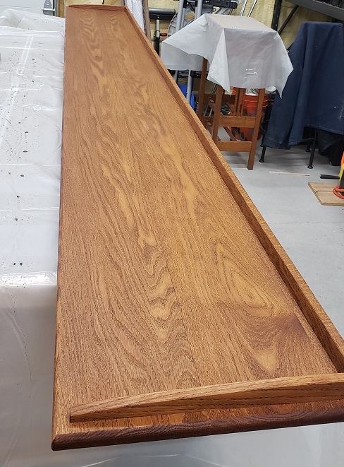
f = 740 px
| the white plastic drop cloth located at (230,52) camera depth | 4.54 metres |
| the spot at (25,245) or the chair leg located at (312,151) farther away | the chair leg located at (312,151) |
| the wooden stool leg located at (256,129) range from camera | 4.81 metres |
| less depth (the spot at (80,327) vs the spot at (331,35)) | the spot at (80,327) |
| camera range to the spot at (155,122) | 3.11 metres |
| est. distance the wooden stool leg located at (256,129) to the chair leg located at (312,151) | 0.42 metres |
| direct distance the white plastic drop cloth located at (230,52)–the spot at (155,122) | 1.63 metres |
